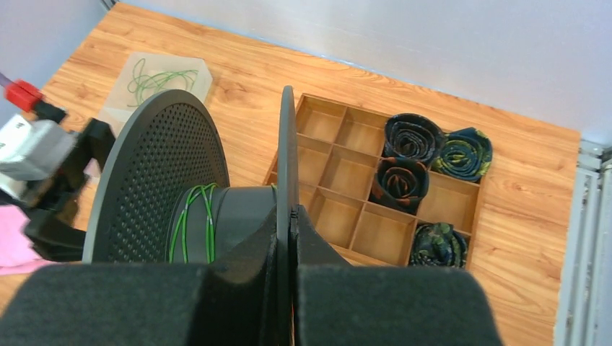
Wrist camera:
is the spot at 442,210 behind the spot at 145,117 depth-wise
Yes.
Verify: the spot at 225,45 has smaller depth from the camera than the spot at 392,59.
No.
How far is it from the spot at 145,117 over to the spot at 225,45 (m)? Tell me briefly.
0.659 metres
I'd like to know which is nearer the camera: the spot at 216,94 or the spot at 370,22. Tell me briefly.
The spot at 370,22.
So how far away from us is the spot at 359,80 in this picture (m)? Tell me briefly.
Depth: 0.655 metres.
